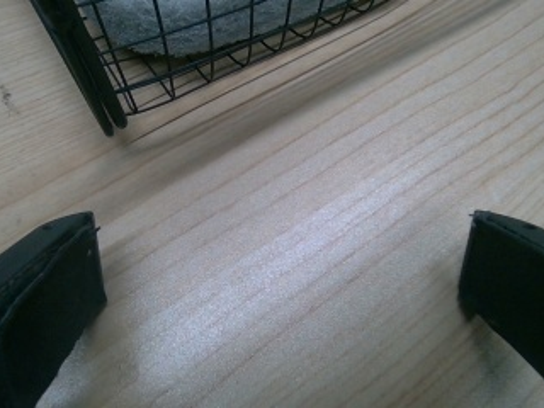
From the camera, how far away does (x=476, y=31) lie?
0.150 meters

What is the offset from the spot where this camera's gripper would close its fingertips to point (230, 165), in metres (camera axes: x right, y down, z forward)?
(-0.014, -0.019, 0.003)

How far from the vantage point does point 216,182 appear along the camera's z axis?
11.3 cm

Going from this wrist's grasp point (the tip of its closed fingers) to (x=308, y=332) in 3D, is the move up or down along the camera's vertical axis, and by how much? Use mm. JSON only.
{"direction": "down", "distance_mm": 27}

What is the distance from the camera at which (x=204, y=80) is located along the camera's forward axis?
0.131 meters

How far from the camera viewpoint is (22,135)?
0.379 ft

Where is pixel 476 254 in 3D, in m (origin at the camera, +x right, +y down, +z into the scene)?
(0.045, 0.011, 0.086)

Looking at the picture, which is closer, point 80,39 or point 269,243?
point 80,39

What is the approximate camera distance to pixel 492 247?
0.267 ft

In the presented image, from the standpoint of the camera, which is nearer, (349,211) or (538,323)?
(538,323)

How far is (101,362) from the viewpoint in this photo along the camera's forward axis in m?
0.088

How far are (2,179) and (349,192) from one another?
0.108 m

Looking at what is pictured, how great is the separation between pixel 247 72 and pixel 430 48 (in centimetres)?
7.1

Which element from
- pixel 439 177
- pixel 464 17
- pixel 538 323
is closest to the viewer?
pixel 538 323

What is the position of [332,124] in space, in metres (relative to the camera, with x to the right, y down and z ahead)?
(0.020, -0.027, 0.126)

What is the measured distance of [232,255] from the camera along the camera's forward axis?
0.103 metres

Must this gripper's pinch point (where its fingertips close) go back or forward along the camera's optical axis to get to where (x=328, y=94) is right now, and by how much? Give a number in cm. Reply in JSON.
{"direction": "forward", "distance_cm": 1.9}

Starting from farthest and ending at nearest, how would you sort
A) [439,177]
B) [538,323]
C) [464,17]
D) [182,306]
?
1. [464,17]
2. [439,177]
3. [182,306]
4. [538,323]

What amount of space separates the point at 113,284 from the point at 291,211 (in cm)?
5.5

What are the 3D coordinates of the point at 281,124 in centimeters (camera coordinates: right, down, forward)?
(0.3, -2.7, 12.4)

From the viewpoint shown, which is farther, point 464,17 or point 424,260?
point 464,17

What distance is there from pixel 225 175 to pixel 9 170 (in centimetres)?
6.9

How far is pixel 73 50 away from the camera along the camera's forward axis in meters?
0.081

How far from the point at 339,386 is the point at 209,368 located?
0.104ft

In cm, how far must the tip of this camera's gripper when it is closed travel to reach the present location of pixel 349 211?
2.2

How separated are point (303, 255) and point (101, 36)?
107 millimetres

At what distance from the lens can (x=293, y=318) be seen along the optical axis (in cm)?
9.7
